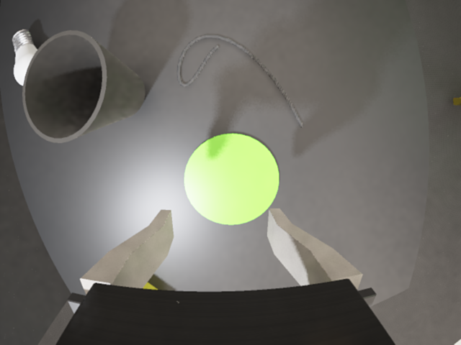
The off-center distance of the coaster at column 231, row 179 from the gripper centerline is 1.2 centimeters right.
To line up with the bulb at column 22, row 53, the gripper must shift left.
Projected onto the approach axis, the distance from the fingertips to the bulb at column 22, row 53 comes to 5.1 centimeters.
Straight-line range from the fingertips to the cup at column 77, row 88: 17.3 centimeters.
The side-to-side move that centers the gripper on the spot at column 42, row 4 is 23.2 centimeters left.
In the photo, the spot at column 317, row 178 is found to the right of the gripper.
